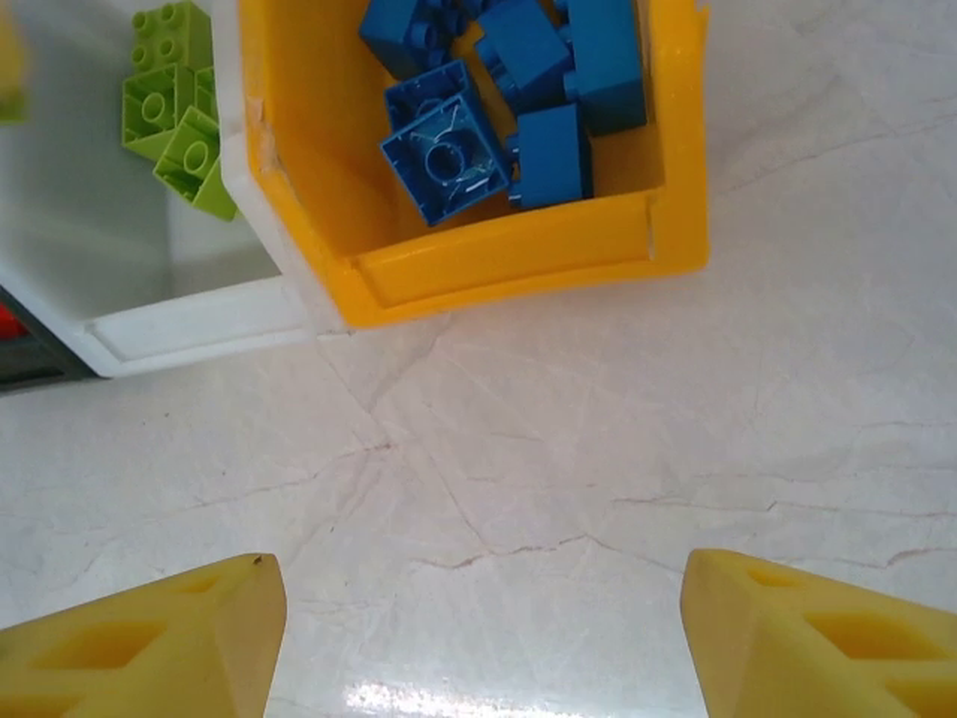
Operator: Distance-wise, which is closer to the fingertips: the blue brick near [524, 51] or the square lime brick near [174, 33]?
Robot: the blue brick
Operator: Work out how the tool tip must move in its own frame to touch the blue lego near [450, 160]. Round it.
Robot: left by 1 cm / up by 5 cm / forward by 13 cm
